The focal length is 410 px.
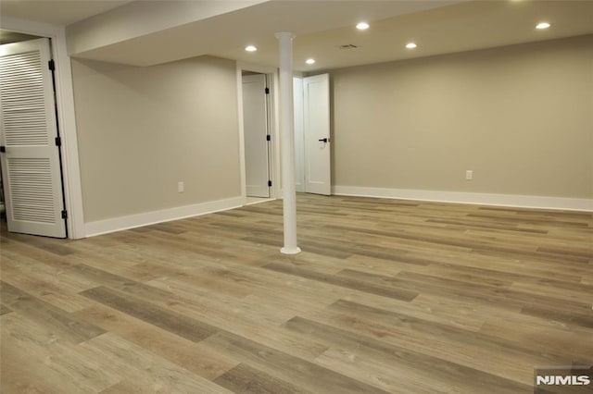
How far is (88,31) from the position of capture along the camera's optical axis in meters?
3.94

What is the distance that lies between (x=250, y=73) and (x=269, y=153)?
137cm

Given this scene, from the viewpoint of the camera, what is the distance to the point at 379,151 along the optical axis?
687 cm

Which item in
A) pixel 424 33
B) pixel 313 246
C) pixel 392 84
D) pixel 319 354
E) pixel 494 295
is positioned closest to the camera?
pixel 319 354

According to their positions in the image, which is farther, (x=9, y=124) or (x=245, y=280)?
(x=9, y=124)

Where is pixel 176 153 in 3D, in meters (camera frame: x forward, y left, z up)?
(5.40, 1.57, 0.58)

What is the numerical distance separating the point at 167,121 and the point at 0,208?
282cm

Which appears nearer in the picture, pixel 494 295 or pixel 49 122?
pixel 494 295

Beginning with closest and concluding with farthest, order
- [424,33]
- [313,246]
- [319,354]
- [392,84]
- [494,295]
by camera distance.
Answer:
[319,354] < [494,295] < [313,246] < [424,33] < [392,84]

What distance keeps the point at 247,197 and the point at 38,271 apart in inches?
161

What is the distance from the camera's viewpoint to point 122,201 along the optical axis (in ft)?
15.9

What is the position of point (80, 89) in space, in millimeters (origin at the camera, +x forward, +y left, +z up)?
(4375, 2297, 1146)

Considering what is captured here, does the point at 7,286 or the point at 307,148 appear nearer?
the point at 7,286

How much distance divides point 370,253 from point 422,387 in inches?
76.6

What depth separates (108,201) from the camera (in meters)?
4.71

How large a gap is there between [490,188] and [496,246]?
2.50 meters

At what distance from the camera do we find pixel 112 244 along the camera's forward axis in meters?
4.12

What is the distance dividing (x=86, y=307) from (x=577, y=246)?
3962mm

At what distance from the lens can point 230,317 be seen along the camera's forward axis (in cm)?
238

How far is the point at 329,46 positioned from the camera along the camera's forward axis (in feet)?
17.4

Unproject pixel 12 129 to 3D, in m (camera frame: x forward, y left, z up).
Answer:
(4.51, 3.11, 0.75)

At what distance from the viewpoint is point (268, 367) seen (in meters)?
1.84

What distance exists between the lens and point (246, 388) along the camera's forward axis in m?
1.68
